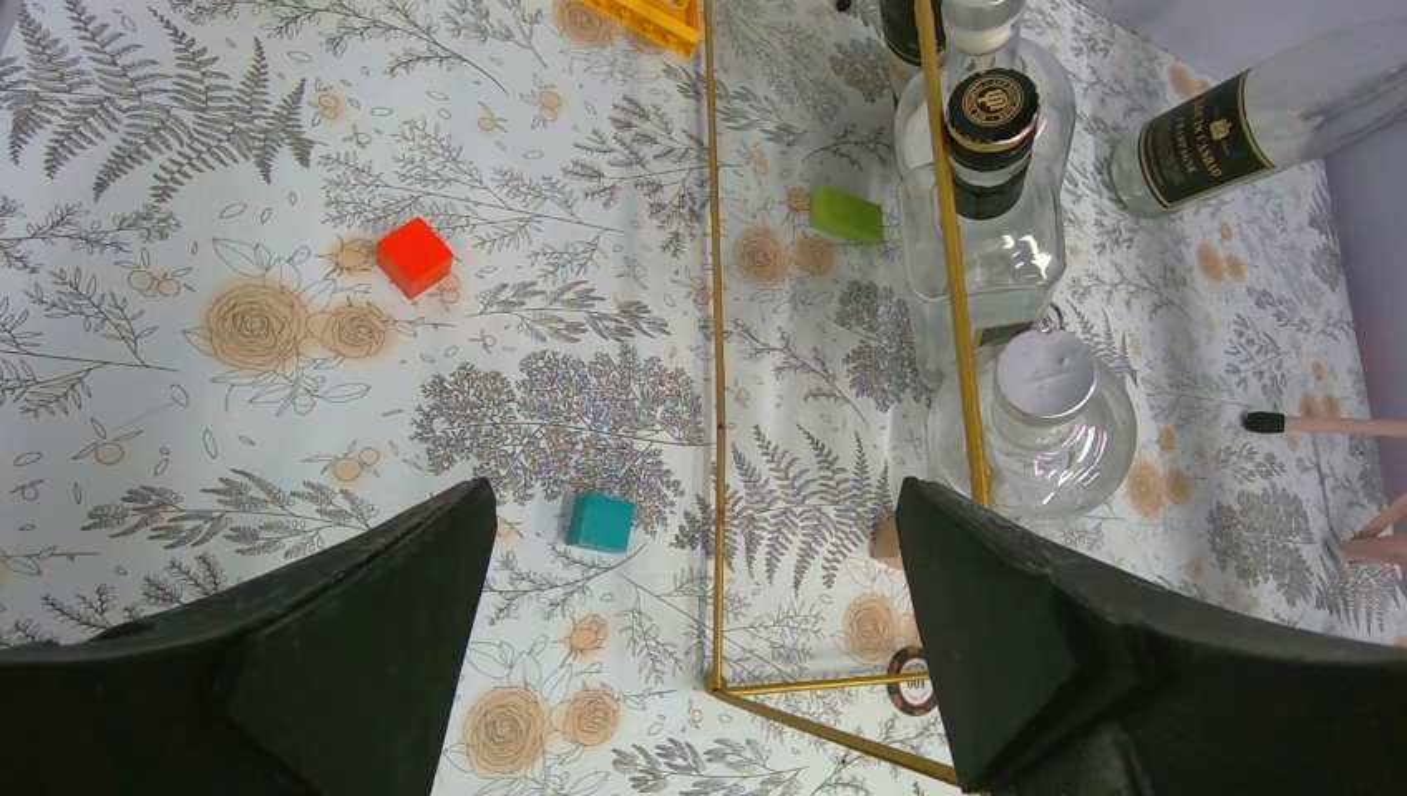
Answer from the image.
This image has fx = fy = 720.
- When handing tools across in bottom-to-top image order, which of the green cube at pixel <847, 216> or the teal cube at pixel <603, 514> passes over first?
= the teal cube
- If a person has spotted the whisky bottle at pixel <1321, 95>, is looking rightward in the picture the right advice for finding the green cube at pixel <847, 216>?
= no
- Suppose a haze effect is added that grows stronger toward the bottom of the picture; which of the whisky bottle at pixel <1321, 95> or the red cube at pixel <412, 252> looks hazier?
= the red cube
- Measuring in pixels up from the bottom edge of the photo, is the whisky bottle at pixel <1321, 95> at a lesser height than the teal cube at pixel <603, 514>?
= no
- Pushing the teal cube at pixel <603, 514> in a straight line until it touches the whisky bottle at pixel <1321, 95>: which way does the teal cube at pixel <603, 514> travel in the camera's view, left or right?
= right
